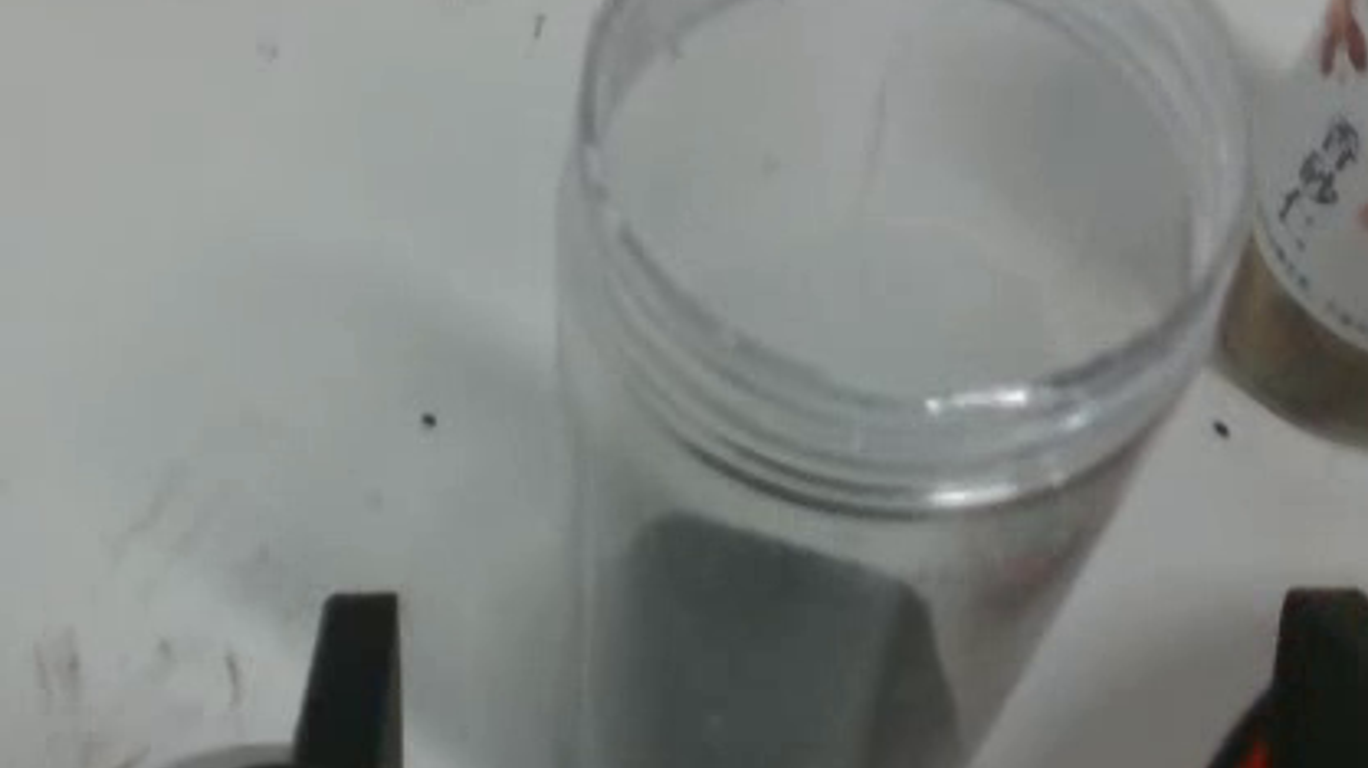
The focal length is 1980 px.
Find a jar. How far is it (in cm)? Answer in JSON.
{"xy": [907, 178], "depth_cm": 18.4}
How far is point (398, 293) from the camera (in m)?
0.38
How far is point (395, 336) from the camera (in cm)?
37.3
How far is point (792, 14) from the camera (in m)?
0.18
